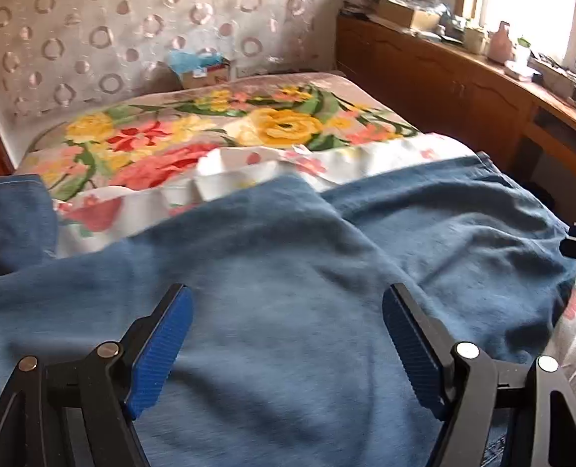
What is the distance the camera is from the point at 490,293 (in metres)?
0.20

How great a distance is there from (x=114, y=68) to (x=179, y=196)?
1.65 metres

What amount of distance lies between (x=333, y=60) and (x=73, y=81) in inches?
66.30

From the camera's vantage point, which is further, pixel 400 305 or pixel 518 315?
pixel 518 315

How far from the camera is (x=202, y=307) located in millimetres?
153

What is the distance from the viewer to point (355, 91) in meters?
1.17

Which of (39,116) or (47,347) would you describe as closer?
(47,347)

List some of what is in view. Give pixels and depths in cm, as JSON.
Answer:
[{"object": "cardboard box", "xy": [203, 75], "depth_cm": 143.6}, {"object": "cluttered wooden cabinet", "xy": [469, 78], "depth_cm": 104.2}, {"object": "floral blanket", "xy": [275, 123], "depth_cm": 92.6}]

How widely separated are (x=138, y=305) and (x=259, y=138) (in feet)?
2.50

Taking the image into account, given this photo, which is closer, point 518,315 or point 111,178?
point 518,315

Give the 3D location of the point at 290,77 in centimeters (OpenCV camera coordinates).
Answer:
(1.1, -68.3, 122.4)

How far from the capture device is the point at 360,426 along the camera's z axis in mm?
124

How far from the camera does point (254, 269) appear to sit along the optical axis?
6.92 inches

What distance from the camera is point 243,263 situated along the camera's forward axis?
17.9 centimetres

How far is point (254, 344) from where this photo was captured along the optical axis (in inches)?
5.59

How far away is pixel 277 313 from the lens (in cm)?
15.7

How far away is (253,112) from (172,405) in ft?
3.29

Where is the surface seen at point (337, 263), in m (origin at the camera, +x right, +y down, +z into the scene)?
(0.031, 0.019, 0.193)
